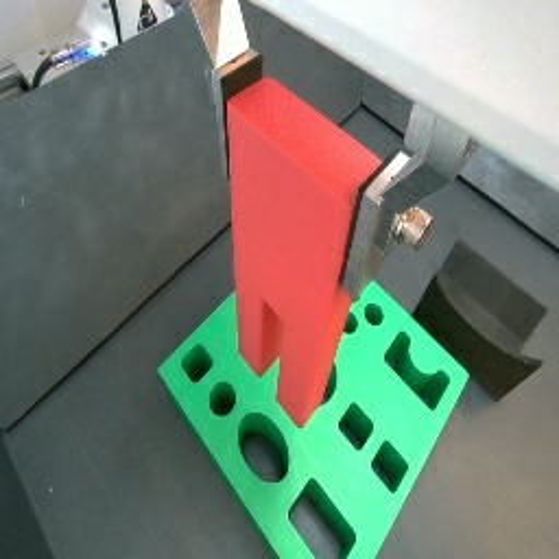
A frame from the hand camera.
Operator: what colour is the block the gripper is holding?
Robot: red
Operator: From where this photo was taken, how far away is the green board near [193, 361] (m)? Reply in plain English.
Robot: About 0.371 m.
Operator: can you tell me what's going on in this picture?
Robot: a robot gripper is holding a block with two prongs above a flat board full of cutouts, with a dark curved block lying nearby on a grey surface.
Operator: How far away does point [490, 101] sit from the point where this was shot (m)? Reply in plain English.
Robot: It's about 0.065 m away.
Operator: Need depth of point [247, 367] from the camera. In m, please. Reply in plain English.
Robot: Estimated at 0.349 m.
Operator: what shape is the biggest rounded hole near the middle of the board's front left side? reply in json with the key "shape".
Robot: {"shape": "oval"}
